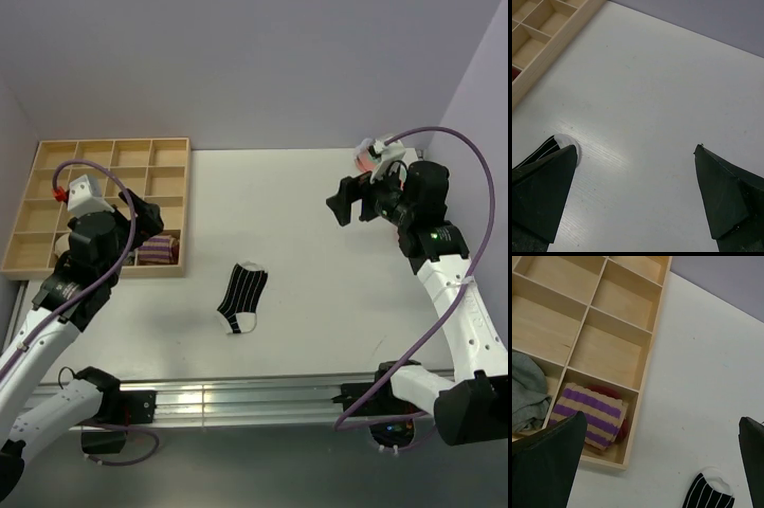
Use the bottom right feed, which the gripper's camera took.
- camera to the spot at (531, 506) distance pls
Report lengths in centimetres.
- approx. 9.8 centimeters
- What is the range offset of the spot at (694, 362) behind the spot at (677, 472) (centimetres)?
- approx. 9.5 centimeters
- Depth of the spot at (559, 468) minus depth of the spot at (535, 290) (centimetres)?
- approx. -29.7 centimeters
